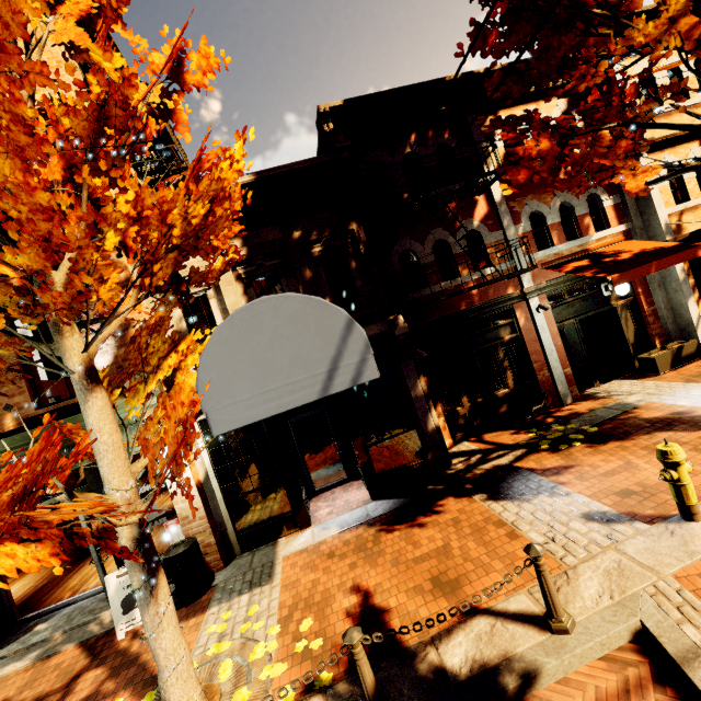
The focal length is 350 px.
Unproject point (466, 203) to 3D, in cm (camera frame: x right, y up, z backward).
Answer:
(320, 408, -970)

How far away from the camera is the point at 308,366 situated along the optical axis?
391 cm

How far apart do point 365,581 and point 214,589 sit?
10.2ft

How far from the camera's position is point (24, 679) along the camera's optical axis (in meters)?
5.74

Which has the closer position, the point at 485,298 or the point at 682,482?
the point at 682,482

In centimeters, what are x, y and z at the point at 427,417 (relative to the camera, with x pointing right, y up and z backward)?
(180, -157, -816)

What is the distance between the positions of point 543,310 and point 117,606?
11.6 meters

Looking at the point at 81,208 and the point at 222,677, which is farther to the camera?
the point at 222,677

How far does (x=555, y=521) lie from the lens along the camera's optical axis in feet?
16.9

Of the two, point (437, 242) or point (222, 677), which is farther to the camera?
point (437, 242)

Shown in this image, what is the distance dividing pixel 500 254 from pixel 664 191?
5.27m

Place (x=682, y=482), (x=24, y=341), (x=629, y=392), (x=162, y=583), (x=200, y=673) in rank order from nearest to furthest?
(x=24, y=341) < (x=162, y=583) < (x=682, y=482) < (x=200, y=673) < (x=629, y=392)

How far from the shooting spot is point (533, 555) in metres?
3.51

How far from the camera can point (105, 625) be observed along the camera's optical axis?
6441 mm

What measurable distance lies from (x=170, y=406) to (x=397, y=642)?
147 inches

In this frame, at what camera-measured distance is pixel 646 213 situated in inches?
399

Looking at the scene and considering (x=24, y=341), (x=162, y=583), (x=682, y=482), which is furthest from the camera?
(x=682, y=482)

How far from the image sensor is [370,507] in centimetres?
752

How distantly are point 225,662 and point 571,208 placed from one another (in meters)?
12.9

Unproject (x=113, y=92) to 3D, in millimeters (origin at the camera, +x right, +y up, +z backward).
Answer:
(-2116, 2301, -3127)

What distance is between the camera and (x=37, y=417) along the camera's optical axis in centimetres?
671

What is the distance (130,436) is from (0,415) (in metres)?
2.33

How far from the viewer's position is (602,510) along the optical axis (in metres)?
5.04
